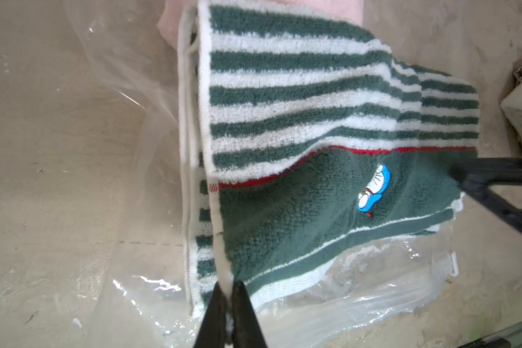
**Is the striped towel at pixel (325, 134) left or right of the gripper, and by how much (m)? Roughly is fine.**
Right: 0.06 m

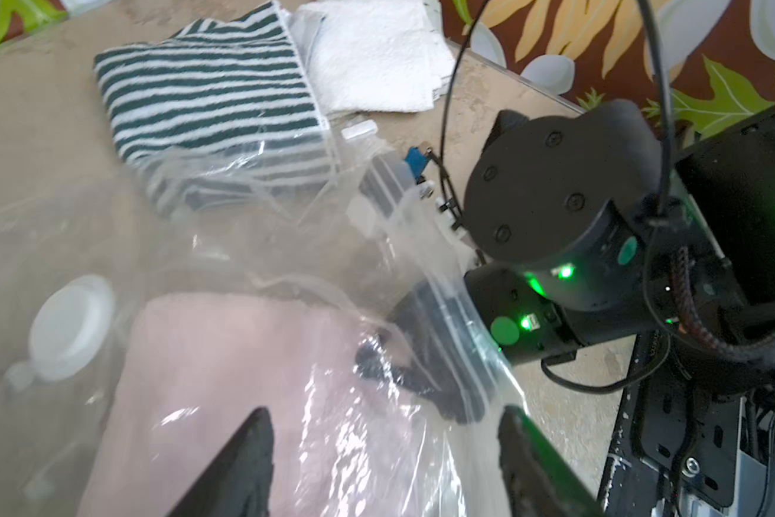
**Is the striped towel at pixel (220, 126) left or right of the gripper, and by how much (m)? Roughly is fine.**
Left: 0.17 m

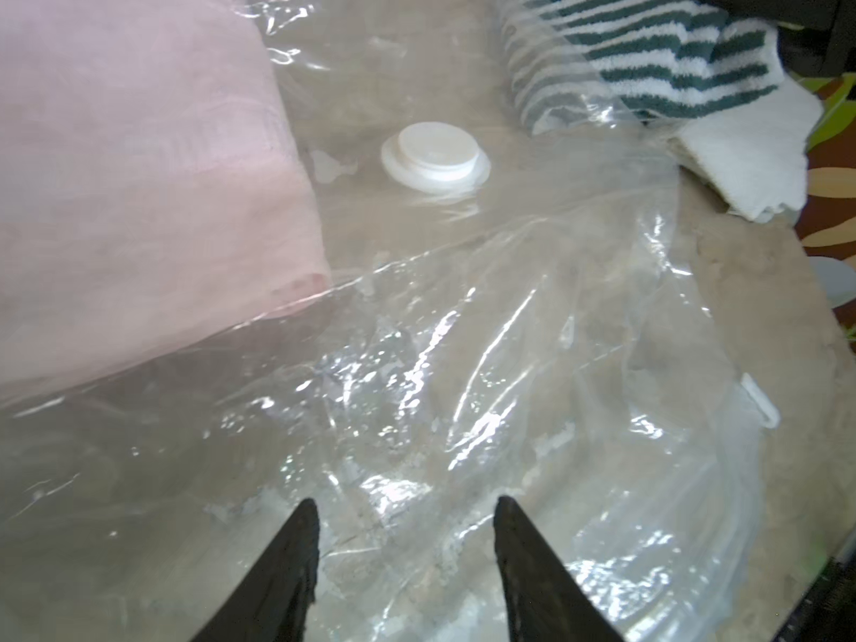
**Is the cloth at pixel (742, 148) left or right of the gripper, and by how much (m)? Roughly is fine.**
Right: 0.31 m

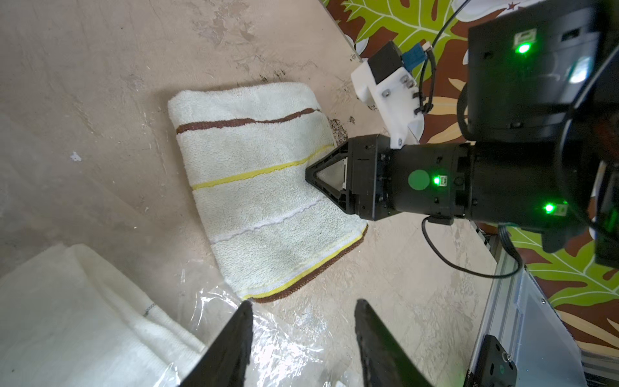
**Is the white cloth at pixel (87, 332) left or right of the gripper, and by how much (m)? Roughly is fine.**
Left: 0.13 m

